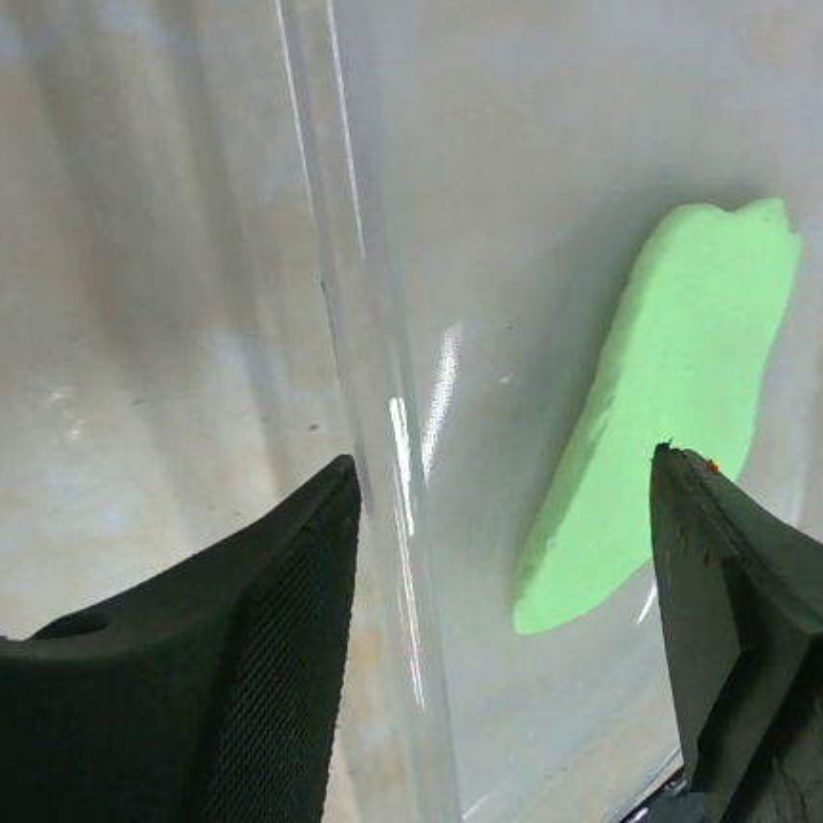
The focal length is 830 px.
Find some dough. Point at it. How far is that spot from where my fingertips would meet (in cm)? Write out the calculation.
Where the fingertips would meet: at (519, 472), depth ≈ 14.9 cm
Dough: at (671, 403), depth ≈ 26.1 cm
Forward = object depth − fingertip depth = 26.1 − 14.9 = 11.2 cm
Right of the fingertips ≈ 4.8 cm
Down from the fingertips ≈ -0.7 cm
Distance = √(forward² + right² + down²) = √(11.2² + 4.8² + (-0.7)²) = 12.2 cm
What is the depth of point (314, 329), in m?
0.18
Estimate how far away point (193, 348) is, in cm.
16.8
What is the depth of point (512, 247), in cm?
21.0
